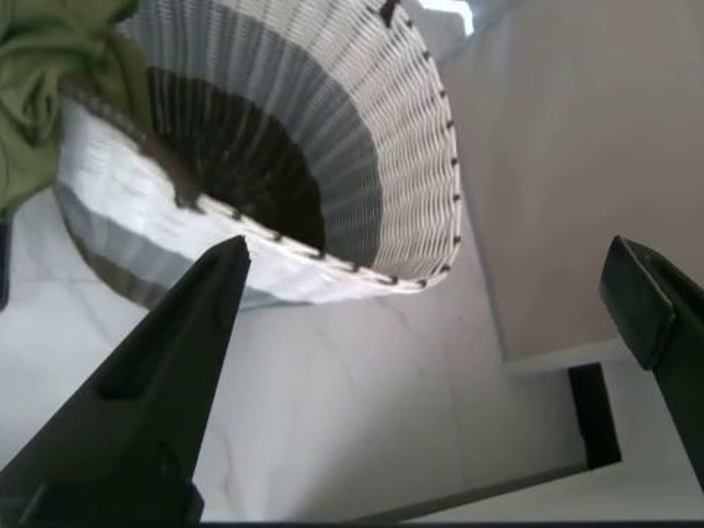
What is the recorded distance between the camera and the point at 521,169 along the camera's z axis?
104.1 cm

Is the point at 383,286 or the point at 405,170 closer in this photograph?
the point at 383,286

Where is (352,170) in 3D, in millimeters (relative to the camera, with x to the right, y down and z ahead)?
(3, -134, 682)

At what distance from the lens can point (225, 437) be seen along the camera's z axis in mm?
754

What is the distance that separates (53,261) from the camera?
70.6 cm

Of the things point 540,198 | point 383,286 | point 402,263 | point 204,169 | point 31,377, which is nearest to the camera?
point 383,286

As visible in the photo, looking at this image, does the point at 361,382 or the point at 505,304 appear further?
the point at 505,304

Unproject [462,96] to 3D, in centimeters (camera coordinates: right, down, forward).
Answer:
(28.4, -43.0, 119.1)

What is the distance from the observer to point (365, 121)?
633 millimetres

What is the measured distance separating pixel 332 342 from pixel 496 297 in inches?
17.20

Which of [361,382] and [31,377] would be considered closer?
[31,377]

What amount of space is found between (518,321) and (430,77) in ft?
2.26

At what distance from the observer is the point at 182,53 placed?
678 millimetres

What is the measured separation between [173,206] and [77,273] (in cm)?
42.1

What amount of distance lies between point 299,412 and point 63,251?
1.434 ft

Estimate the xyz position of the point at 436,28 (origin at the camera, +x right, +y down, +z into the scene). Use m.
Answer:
(0.230, -0.639, 1.265)

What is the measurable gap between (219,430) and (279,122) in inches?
19.21

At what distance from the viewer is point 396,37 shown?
54.0cm

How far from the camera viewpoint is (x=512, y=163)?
1.06 meters

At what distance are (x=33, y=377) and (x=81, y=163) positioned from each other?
40.8 cm

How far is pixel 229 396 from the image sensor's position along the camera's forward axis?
0.77m

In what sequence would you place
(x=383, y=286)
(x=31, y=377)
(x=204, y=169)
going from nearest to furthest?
1. (x=383, y=286)
2. (x=31, y=377)
3. (x=204, y=169)

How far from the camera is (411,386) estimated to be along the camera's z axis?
0.94 metres
